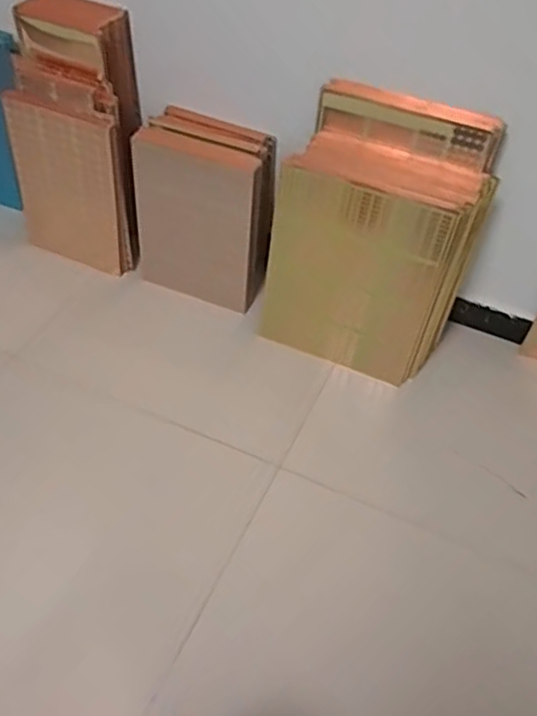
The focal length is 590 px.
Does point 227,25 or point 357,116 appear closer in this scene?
point 357,116

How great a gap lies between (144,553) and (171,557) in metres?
0.071

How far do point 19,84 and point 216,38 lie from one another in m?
0.676

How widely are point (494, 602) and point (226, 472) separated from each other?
2.437 ft

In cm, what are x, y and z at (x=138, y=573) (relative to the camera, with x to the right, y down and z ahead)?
(-31.3, 51.7, 138.6)

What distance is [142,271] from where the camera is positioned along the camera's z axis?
187.6 cm

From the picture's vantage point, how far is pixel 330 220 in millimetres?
1507

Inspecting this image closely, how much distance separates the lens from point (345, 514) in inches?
53.85

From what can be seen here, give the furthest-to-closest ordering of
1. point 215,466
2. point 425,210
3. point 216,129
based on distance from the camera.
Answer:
point 216,129 → point 215,466 → point 425,210

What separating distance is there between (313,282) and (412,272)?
29.6 cm

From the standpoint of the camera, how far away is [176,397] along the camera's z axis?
1909mm

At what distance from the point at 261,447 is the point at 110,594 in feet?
1.976

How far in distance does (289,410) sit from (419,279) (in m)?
0.545

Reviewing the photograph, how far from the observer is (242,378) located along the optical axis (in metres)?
1.832

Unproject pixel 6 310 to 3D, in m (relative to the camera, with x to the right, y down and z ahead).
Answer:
(-0.918, -0.164, 2.114)

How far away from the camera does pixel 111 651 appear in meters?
1.303

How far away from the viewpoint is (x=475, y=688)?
1.285 meters

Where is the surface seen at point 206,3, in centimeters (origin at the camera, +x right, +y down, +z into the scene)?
(-19.3, -109.1, 195.7)

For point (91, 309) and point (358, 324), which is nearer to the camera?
point (358, 324)

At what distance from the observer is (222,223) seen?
1705 millimetres

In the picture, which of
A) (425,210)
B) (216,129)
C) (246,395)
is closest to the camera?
(425,210)

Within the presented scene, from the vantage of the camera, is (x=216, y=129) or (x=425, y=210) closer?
(x=425, y=210)

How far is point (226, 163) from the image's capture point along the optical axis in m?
1.606
